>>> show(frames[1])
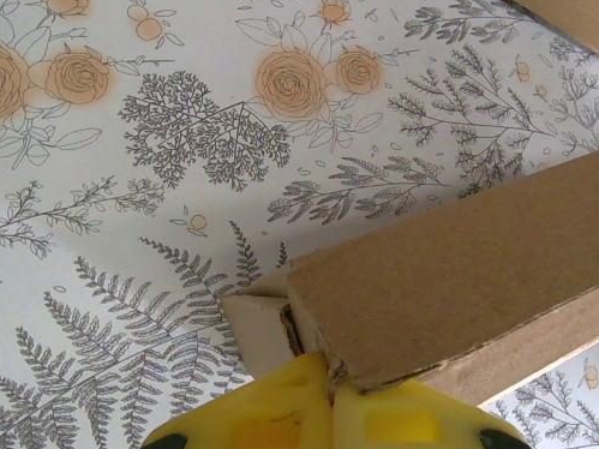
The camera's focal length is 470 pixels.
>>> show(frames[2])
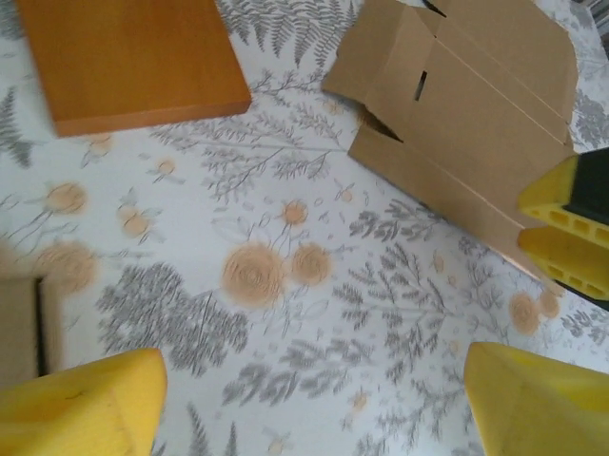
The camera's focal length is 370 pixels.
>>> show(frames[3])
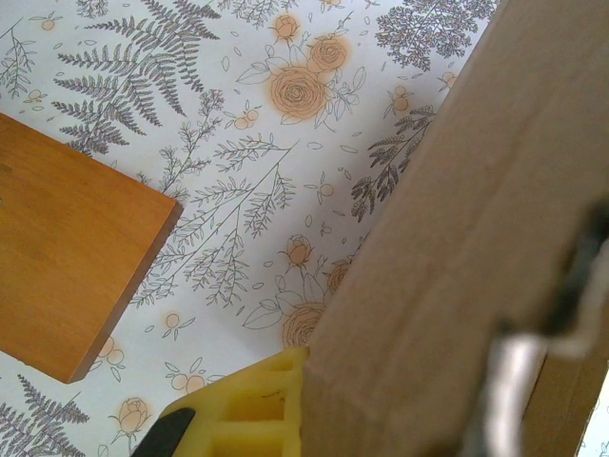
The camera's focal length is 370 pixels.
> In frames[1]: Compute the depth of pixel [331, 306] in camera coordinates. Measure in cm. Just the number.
10.0
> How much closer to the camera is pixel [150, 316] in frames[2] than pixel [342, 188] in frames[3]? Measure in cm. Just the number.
5.1
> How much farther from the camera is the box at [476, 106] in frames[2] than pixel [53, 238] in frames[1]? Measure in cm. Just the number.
15.4
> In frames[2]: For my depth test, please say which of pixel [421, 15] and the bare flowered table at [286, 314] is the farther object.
pixel [421, 15]
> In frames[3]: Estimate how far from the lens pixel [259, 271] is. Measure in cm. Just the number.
24.4
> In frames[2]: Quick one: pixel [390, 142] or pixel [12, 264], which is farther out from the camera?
pixel [390, 142]
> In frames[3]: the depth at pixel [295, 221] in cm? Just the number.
25.3
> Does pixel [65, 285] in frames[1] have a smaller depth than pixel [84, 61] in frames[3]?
Yes.
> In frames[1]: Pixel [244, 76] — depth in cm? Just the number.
25.0
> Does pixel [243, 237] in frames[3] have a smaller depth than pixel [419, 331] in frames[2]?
Yes.
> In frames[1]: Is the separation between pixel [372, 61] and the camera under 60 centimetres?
Yes.
